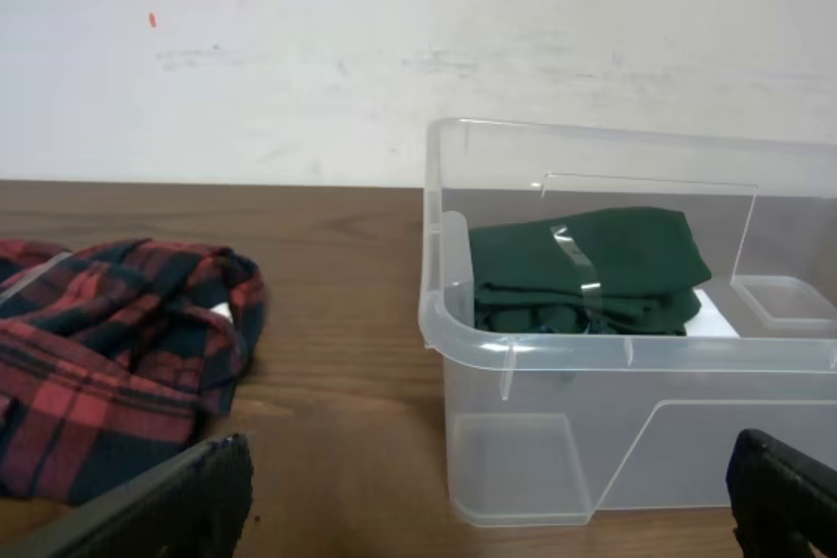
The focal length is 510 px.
Question: The green garment near [594, 265] doesn't move. Which way, right or left, does the red plaid shirt near [98, 365] need to travel in the image to reach it?
Options: right | left
Answer: right

Question: From the camera's point of view, does the green garment near [594, 265] need to move closer or farther to get to the red plaid shirt near [98, 365]?
Options: closer | farther
Answer: closer

Question: Looking from the green garment near [594, 265] in the image, is the red plaid shirt near [98, 365] up or down?
Options: down | up
Answer: down

